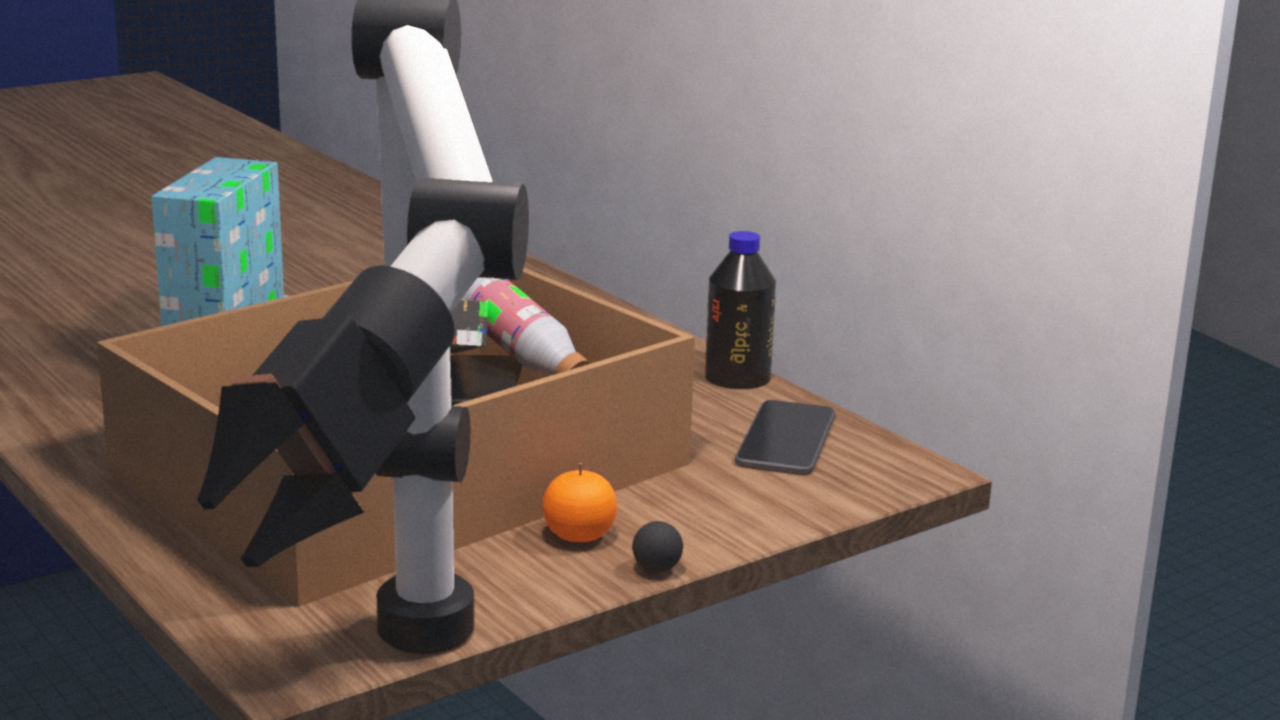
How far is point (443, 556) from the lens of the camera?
4.218ft

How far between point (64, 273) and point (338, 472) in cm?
124.6

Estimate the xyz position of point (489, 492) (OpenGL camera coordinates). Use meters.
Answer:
(-0.120, -0.105, -1.451)

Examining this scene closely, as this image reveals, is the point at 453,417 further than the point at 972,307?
No

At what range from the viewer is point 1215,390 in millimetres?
4124

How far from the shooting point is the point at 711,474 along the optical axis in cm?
158.6

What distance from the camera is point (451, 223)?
982 millimetres

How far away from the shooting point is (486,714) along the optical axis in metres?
2.808

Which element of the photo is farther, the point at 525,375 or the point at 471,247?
the point at 525,375

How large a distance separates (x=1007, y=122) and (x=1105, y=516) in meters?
0.398

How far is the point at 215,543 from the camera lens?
1434 millimetres

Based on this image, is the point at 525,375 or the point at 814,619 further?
the point at 814,619

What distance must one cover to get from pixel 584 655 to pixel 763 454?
3.698 ft

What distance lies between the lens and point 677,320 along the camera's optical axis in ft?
7.567

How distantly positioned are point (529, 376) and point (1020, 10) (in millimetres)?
586

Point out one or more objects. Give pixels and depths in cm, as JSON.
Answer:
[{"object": "bottle", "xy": [740, 317], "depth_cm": 174.1}, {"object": "ball", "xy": [657, 546], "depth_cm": 139.4}]

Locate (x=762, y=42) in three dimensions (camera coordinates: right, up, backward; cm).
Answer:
(13.9, 35.9, -206.4)

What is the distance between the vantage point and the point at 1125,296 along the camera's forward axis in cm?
171.1
